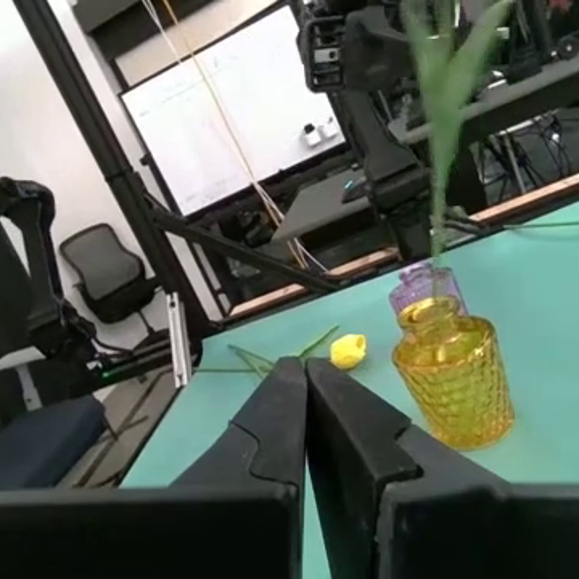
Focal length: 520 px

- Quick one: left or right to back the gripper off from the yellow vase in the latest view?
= left
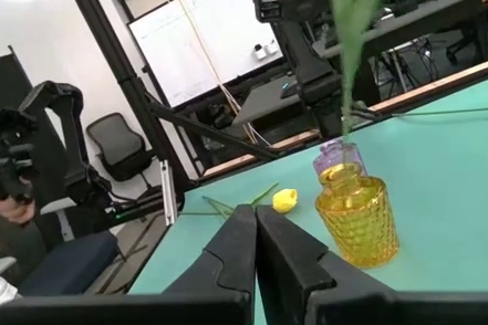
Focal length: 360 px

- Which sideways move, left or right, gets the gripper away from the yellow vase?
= left
